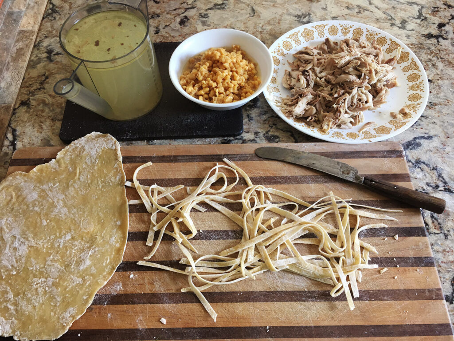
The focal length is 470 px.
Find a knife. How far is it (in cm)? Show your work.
Location: (353, 176)
Edges: (260, 147), (444, 207)
Span in pixels = √((444 - 260)² + (207 - 147)²) = 194 px
True span ≈ 24.5 cm
Depth = focal length · true span / span in pixels = 470 · 24.5 / 194 = 59.4 cm
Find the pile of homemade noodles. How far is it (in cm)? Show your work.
Location: (262, 233)
Edges: (131, 202), (376, 251)
Span in pixels = √((376 - 131)² + (251 - 202)²) = 250 px
True span ≈ 30.2 cm
Depth = focal length · true span / span in pixels = 470 · 30.2 / 250 = 56.8 cm
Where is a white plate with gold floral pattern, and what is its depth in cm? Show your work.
Location: (380, 116)
Edges: (270, 50), (425, 105)
Span in pixels = √((425 - 270)² + (105 - 50)²) = 164 px
True span ≈ 23.7 cm
Depth = focal length · true span / span in pixels = 470 · 23.7 / 164 = 67.9 cm
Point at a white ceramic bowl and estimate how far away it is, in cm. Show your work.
Location: (221, 41)
Edges: (169, 62), (271, 59)
Span in pixels = √((271 - 169)² + (62 - 59)²) = 102 px
True span ≈ 14.7 cm
Depth = focal length · true span / span in pixels = 470 · 14.7 / 102 = 67.7 cm
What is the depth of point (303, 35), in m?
0.729
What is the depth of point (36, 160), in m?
0.621
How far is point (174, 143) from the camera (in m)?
0.659
